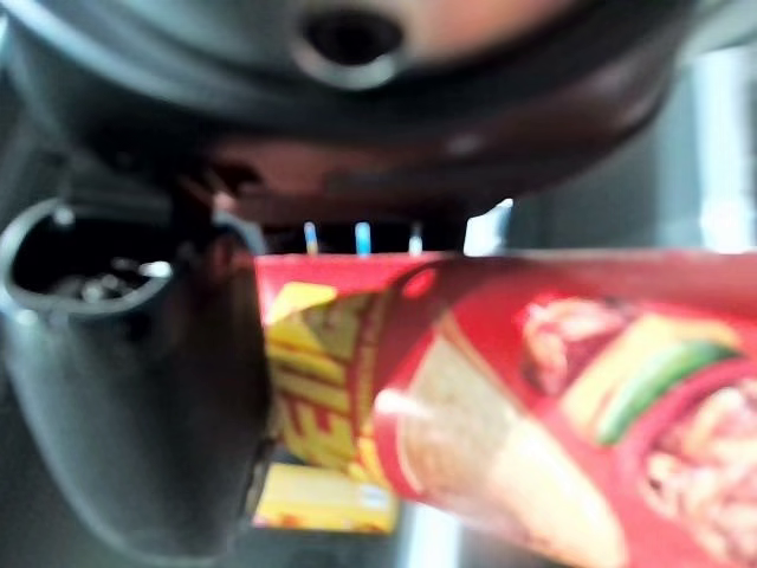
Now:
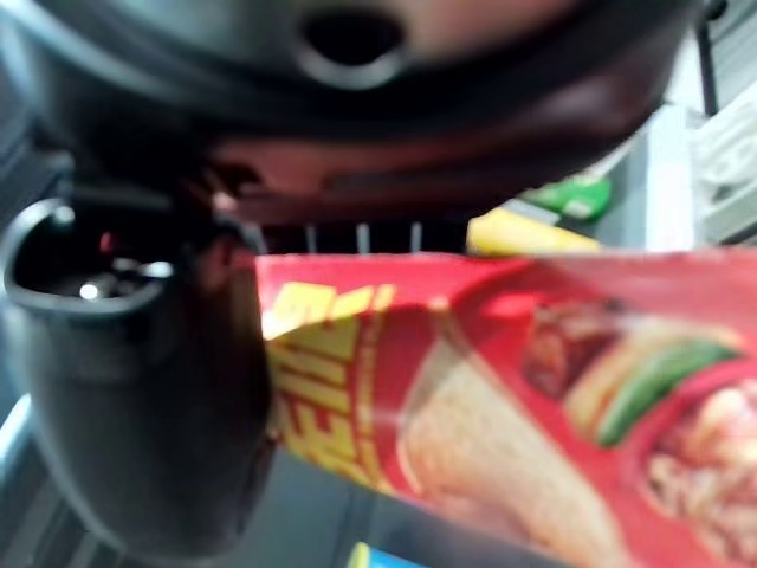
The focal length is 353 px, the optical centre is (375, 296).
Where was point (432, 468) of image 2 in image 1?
moved
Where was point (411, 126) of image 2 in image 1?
on the gripper
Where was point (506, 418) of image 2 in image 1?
moved
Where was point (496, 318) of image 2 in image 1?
moved
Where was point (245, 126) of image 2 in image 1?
on the gripper
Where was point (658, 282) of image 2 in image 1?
moved
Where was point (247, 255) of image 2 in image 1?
on the gripper
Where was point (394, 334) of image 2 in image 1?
moved
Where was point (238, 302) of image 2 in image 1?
on the gripper
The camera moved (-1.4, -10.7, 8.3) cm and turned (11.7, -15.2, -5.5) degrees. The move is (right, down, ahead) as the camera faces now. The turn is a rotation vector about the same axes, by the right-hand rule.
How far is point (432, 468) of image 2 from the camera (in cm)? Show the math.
In image 1: it moved, so can't triangulate
Depth ≈ 7.3 cm
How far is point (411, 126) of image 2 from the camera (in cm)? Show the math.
In image 1: it moves with the camera, so can't triangulate
Depth ≈ 4.8 cm
